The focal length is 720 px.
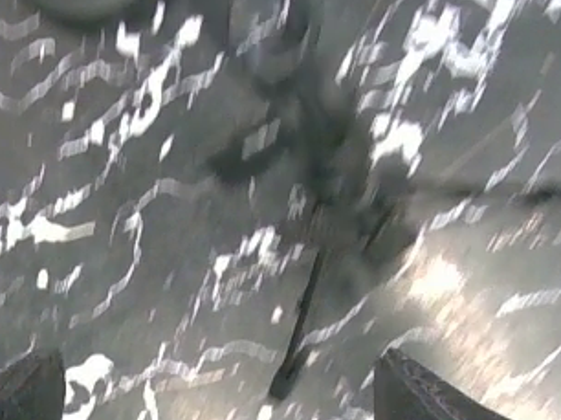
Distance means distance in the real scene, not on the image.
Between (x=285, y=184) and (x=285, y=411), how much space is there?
0.110 m

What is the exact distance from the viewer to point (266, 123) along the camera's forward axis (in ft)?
1.193

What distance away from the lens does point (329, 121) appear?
359 millimetres

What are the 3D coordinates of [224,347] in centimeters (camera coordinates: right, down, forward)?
(-2.8, 6.8, 35.0)

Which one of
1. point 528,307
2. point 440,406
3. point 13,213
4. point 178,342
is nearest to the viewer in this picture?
point 440,406

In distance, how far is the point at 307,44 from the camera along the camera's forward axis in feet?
1.201

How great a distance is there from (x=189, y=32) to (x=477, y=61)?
0.143 m

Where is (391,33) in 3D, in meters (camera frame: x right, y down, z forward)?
(0.053, -0.084, 0.360)

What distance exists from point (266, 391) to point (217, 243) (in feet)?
0.253

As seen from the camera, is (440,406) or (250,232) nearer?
(440,406)

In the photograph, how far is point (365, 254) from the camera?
347 mm

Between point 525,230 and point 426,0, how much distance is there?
0.391 ft

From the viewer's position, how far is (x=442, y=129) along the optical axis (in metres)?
0.350

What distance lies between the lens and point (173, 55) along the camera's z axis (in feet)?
1.235

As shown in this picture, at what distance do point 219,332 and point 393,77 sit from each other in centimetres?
14.9

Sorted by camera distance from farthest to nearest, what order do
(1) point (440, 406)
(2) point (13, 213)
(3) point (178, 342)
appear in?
1. (2) point (13, 213)
2. (3) point (178, 342)
3. (1) point (440, 406)

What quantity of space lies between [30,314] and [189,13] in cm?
17.8

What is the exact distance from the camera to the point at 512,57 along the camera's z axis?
350 mm

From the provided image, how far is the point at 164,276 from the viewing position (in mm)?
360

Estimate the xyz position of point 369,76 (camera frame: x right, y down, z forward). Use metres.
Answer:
(0.042, -0.064, 0.359)

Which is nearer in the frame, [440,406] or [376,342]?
[440,406]

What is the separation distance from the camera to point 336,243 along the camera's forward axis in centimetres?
34.9

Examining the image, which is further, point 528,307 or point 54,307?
point 54,307
